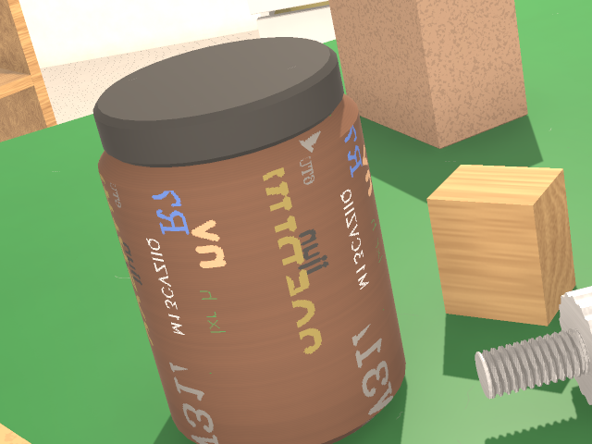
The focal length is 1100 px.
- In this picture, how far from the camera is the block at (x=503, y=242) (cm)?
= 39.6
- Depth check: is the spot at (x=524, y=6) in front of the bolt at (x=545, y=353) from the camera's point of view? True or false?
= False.
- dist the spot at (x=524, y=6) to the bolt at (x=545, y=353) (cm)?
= 49.9
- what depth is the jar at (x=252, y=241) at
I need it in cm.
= 32.4
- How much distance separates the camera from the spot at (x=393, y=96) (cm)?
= 60.3
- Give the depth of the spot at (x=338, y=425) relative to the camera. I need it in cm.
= 35.5
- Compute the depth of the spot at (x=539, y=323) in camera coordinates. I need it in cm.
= 40.4
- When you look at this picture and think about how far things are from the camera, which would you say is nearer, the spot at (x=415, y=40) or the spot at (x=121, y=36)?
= spot at (x=415, y=40)
